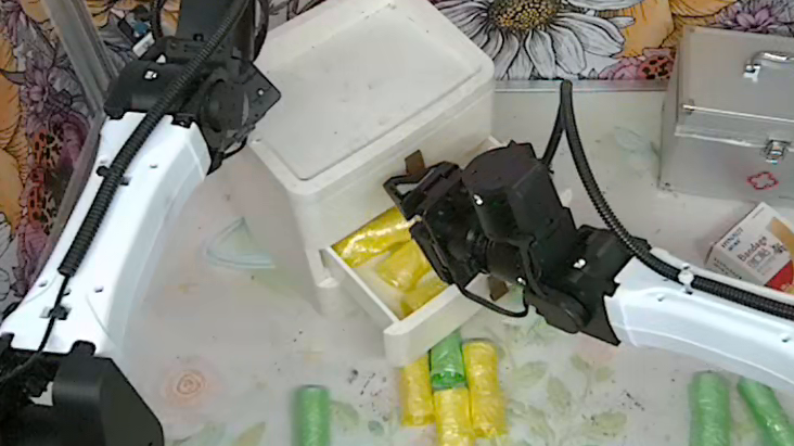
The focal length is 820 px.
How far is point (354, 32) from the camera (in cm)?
96.0
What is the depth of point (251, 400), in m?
0.93
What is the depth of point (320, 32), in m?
0.94
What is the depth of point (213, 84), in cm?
59.7
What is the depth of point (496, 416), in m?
0.89
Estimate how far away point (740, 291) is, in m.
0.55
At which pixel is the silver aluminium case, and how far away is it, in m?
(746, 114), 1.000 m
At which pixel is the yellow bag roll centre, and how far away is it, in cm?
(484, 411), 88.6 cm
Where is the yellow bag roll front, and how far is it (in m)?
(455, 407), 0.899 m
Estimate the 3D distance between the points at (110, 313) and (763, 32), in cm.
101.8
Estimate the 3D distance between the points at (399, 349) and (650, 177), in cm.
46.6
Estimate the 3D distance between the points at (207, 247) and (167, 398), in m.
0.20
